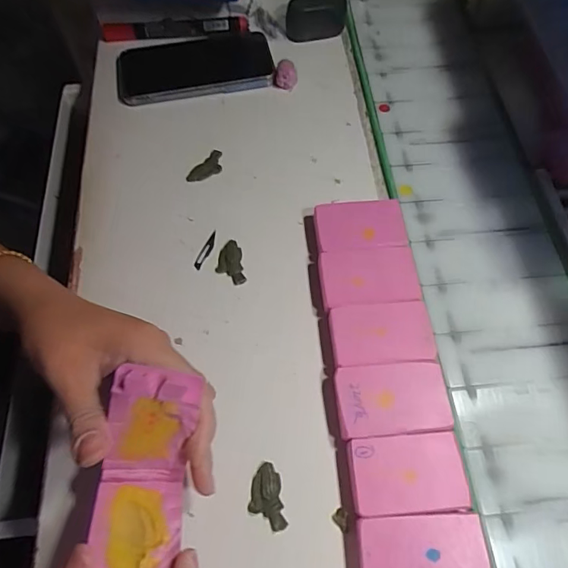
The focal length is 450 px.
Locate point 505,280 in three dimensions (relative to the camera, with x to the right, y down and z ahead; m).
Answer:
(0.167, -0.003, 0.339)

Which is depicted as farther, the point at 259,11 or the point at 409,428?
the point at 259,11

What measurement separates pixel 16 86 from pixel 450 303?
1451mm

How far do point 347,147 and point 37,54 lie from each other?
117.6 centimetres

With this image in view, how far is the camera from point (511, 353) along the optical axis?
312mm

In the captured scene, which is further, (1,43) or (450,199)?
(1,43)

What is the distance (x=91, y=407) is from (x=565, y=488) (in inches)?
11.08

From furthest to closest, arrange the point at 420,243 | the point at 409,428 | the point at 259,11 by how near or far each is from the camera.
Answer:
the point at 259,11 → the point at 420,243 → the point at 409,428

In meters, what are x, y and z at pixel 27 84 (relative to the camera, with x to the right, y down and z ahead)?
(-0.739, -0.577, 1.292)

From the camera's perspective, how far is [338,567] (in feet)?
0.863

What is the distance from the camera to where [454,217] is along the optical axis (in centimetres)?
36.0

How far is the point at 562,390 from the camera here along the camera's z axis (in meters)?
0.303

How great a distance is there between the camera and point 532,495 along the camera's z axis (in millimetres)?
271

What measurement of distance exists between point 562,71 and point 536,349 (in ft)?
0.640

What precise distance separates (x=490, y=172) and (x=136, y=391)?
33.0 centimetres

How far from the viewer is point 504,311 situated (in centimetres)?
32.8

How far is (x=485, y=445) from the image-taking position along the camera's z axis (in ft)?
0.937

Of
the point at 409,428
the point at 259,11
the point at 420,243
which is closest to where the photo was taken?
the point at 409,428

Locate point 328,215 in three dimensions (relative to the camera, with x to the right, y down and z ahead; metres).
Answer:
(0.035, -0.053, 0.348)

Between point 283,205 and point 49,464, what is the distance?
0.250 m

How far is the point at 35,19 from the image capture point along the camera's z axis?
108.9 centimetres

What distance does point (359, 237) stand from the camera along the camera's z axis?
1.110ft

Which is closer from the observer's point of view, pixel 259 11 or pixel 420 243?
pixel 420 243
